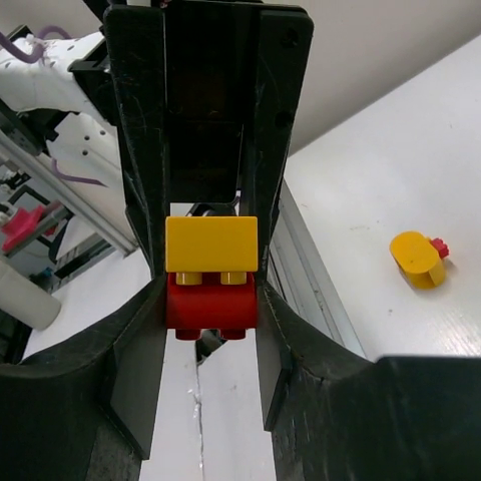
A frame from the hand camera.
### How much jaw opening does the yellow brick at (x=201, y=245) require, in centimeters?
approximately 2 cm

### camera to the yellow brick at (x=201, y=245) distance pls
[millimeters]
approximately 134 mm

